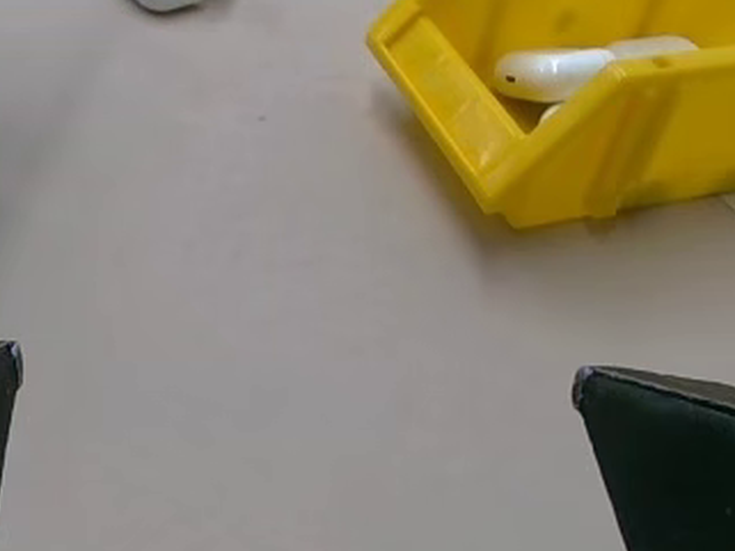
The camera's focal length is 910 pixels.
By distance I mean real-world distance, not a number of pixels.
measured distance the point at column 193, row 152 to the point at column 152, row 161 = 1.8 cm
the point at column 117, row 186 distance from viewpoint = 34.8 cm
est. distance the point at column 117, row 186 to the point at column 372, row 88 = 13.3 cm
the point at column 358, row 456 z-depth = 27.5 cm
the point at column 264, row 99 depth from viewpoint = 40.3 cm
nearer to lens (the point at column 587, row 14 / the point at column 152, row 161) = The point at column 152, row 161
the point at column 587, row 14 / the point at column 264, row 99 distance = 15.1 cm
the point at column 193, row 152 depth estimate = 37.0 cm
